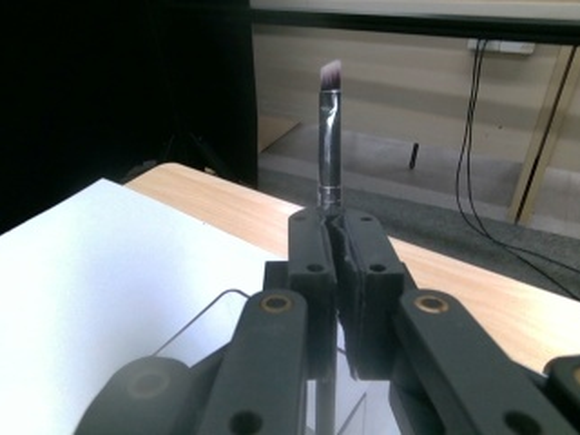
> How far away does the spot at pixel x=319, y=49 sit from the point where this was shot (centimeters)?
approx. 140.0 centimeters
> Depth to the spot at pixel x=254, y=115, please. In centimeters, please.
approx. 129.7 centimeters
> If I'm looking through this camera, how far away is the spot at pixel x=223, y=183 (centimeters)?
approx. 52.6 centimeters
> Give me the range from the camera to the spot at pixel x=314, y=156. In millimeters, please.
approx. 1920 millimeters
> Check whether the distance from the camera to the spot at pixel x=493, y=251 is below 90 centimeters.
no
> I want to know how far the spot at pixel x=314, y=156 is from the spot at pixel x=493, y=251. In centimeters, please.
approx. 92.0 centimeters
